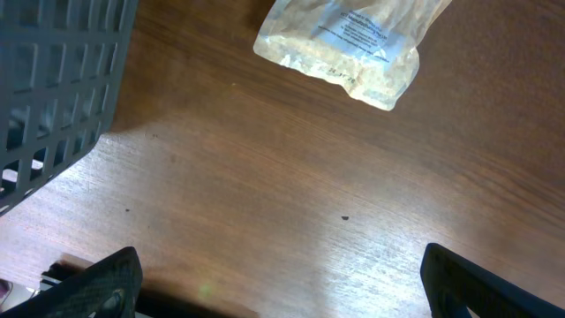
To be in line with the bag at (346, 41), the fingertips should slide 5.2 cm right.
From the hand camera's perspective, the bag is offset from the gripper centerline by 5.6 cm up.
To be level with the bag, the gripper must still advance 18.6 cm.
